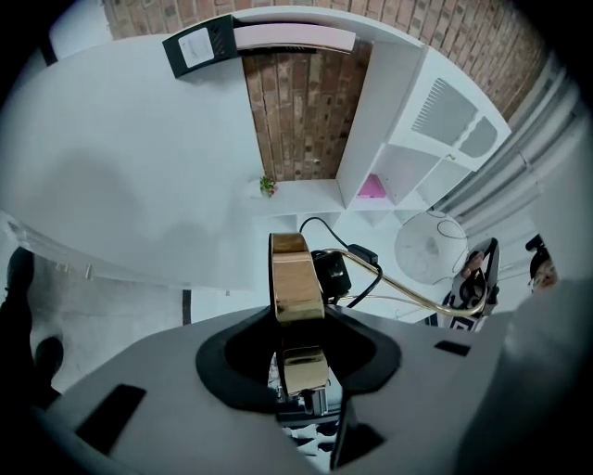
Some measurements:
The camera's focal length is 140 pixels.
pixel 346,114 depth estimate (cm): 51.0
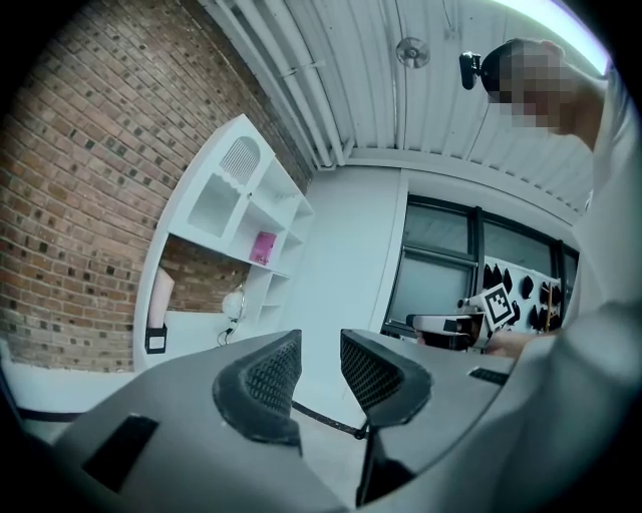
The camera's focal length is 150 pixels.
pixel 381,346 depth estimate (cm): 8.1
